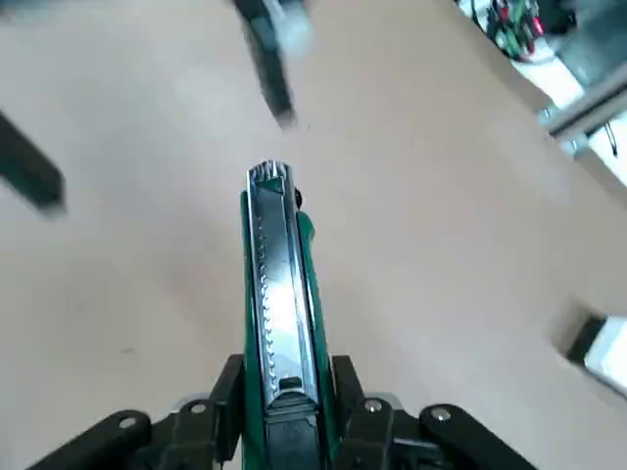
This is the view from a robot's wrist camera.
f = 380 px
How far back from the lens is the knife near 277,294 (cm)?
14.1 cm.
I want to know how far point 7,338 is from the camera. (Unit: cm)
51.2 cm.
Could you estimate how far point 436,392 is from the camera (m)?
0.495 m.
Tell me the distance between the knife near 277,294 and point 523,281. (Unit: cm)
48.0 cm.
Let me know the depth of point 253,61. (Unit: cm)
56.9 cm.
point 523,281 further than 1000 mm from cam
No.
